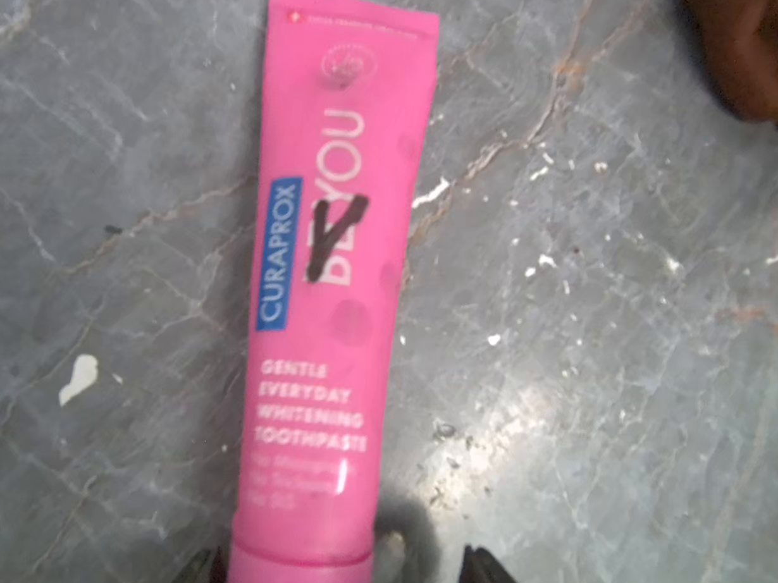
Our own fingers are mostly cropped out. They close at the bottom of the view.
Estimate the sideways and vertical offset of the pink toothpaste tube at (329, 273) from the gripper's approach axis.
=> Left 0.2 centimeters, up 6.0 centimeters.
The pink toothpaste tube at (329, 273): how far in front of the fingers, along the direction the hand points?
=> 1.5 centimeters.
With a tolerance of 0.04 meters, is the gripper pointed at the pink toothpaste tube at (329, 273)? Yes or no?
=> No.
